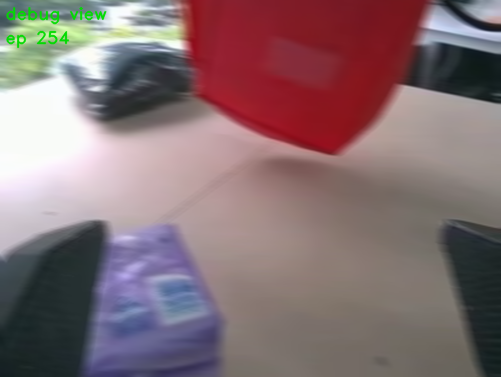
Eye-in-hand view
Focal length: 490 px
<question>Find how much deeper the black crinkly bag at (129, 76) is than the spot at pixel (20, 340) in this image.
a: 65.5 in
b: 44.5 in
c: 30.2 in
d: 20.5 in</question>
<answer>d: 20.5 in</answer>
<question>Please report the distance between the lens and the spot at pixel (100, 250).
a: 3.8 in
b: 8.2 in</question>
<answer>a: 3.8 in</answer>
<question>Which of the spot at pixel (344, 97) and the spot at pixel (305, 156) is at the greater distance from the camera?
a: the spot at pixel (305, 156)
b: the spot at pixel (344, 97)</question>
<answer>a: the spot at pixel (305, 156)</answer>
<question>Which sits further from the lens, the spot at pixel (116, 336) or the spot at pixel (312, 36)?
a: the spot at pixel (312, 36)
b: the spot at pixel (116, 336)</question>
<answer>a: the spot at pixel (312, 36)</answer>
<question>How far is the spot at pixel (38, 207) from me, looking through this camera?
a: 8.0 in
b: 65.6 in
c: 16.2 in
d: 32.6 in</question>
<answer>c: 16.2 in</answer>
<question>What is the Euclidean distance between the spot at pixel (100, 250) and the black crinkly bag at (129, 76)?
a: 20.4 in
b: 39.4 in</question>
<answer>a: 20.4 in</answer>
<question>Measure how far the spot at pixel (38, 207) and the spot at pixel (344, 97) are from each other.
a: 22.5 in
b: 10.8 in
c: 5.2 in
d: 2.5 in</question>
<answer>b: 10.8 in</answer>
